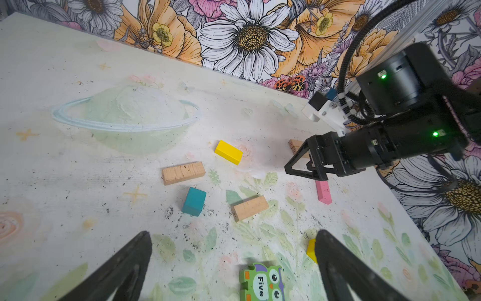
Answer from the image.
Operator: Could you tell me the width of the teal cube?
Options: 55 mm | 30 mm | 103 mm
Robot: 30 mm
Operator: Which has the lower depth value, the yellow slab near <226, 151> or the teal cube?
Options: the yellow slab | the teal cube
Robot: the teal cube
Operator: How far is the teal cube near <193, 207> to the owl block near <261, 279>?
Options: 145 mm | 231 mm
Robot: 145 mm
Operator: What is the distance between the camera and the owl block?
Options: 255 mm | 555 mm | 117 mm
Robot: 255 mm
